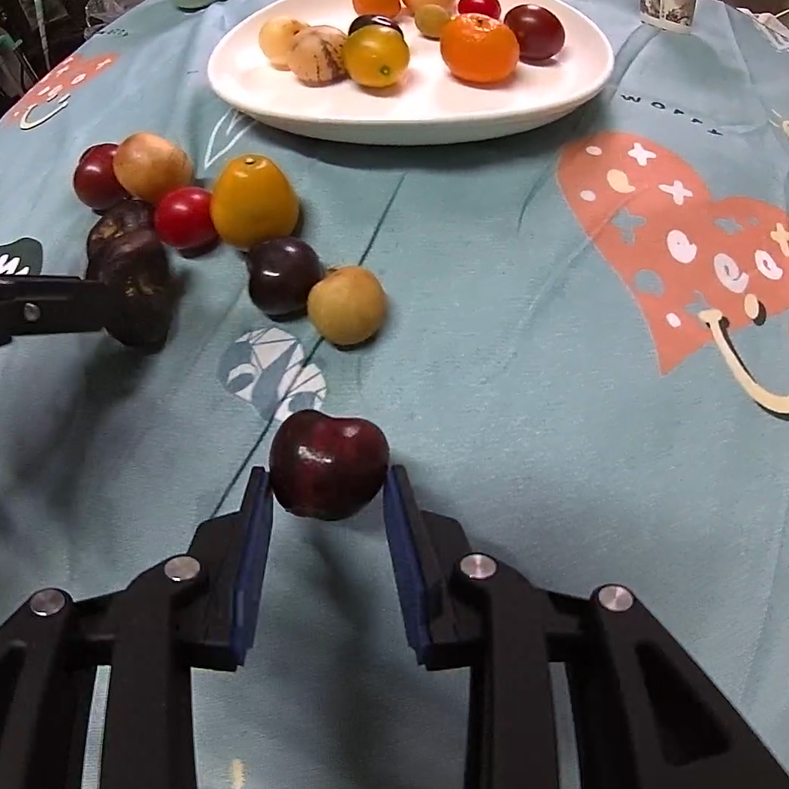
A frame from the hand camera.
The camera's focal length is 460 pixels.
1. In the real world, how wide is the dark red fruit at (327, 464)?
30 mm
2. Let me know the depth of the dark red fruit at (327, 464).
110 mm
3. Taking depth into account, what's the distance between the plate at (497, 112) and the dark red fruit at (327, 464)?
157 mm
